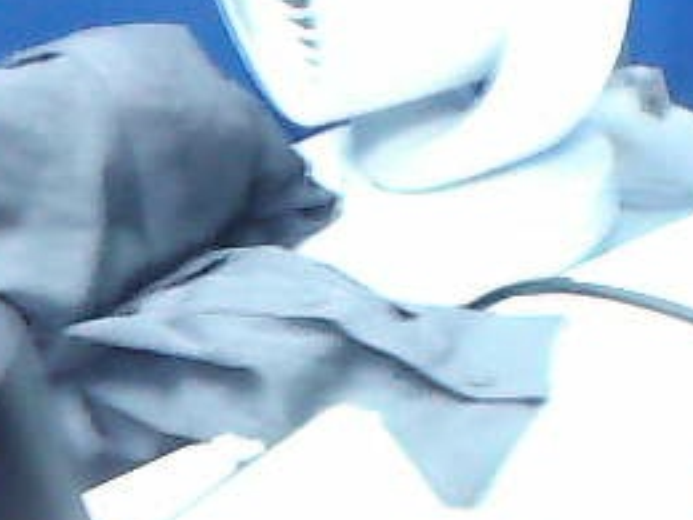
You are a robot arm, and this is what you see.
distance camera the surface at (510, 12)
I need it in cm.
54.4
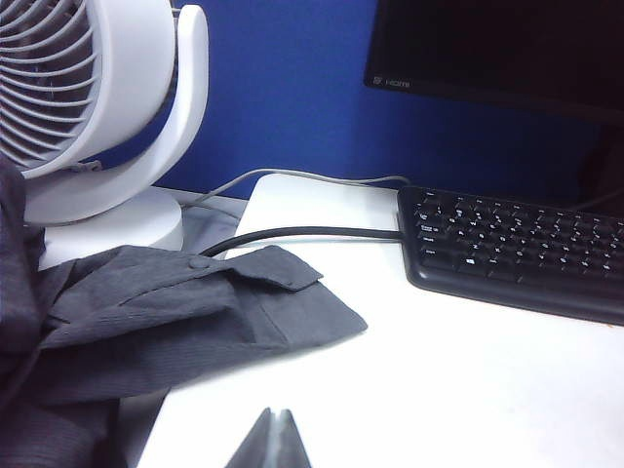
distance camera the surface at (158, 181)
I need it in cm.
58.4
